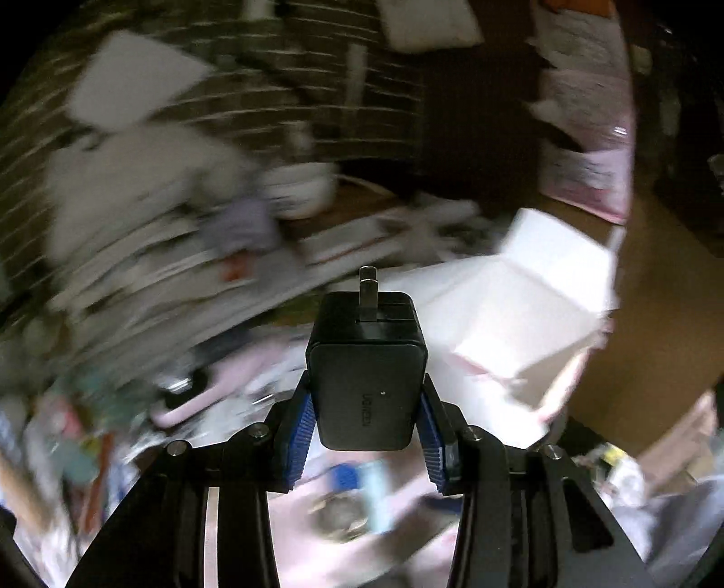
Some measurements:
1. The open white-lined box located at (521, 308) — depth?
29.9 cm
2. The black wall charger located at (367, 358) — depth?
9.3 cm
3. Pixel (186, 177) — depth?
32.3 cm
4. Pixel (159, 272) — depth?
28.0 cm
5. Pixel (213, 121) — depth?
42.0 cm
